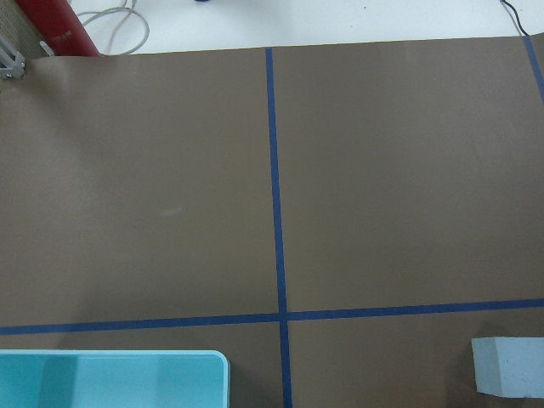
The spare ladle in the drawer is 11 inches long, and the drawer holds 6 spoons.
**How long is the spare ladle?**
11 inches

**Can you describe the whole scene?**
A flat brown surface is divided into sections by crossing blue tape lines. A turquoise bin sits at the bottom left and a pale block at the bottom right. At the top there is a white area with some cables, and a red cylindrical object at the left.

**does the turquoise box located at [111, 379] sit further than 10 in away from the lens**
Yep.

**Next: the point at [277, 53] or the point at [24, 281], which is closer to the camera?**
point at [24, 281]

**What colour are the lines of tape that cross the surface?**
The tape lines are blue.

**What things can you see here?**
A bin, a pale block, tape lines, cables and a red cylindrical object

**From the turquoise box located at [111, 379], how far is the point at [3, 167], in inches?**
13.3

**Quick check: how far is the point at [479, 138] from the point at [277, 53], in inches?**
12.7

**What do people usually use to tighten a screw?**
A screwdriver

